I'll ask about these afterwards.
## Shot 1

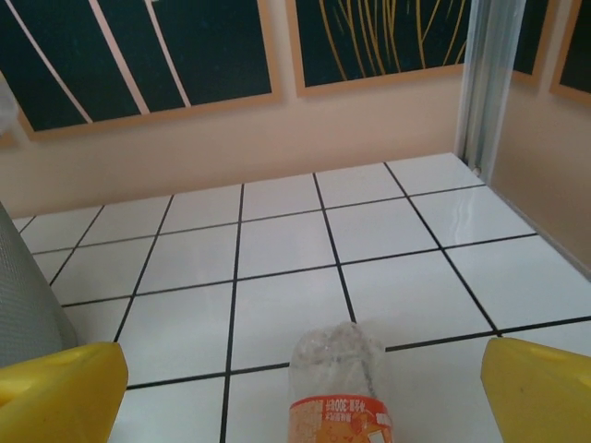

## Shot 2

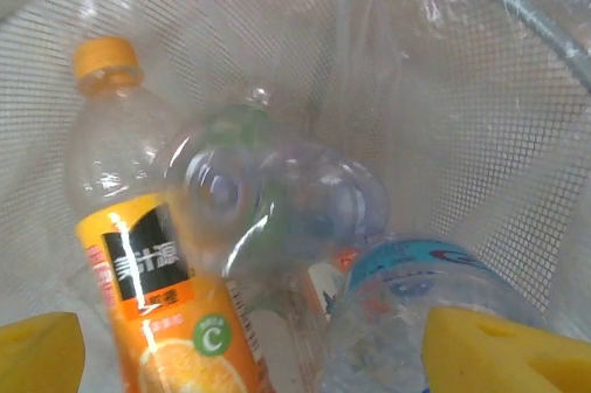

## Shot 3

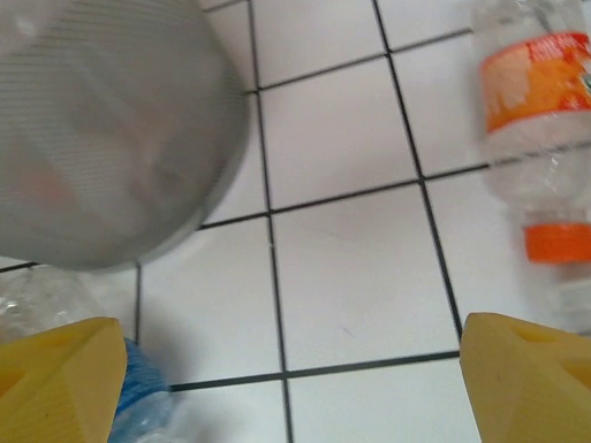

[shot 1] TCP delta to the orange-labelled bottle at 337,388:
20 millimetres to the right; 88 millimetres down; 63 millimetres forward
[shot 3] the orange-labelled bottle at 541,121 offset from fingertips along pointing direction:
146 millimetres
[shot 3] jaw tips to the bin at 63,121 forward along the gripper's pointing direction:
109 millimetres
